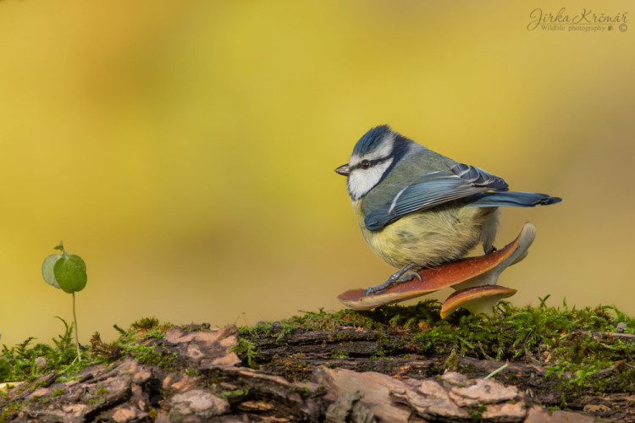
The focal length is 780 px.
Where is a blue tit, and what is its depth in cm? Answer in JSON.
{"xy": [423, 203], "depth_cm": 35.6}
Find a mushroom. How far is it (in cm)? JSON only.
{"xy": [448, 276], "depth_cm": 34.5}
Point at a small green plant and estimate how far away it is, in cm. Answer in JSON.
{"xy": [66, 278], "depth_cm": 32.4}
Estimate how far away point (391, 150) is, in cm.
39.7
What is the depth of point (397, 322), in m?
0.349
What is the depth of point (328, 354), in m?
0.324
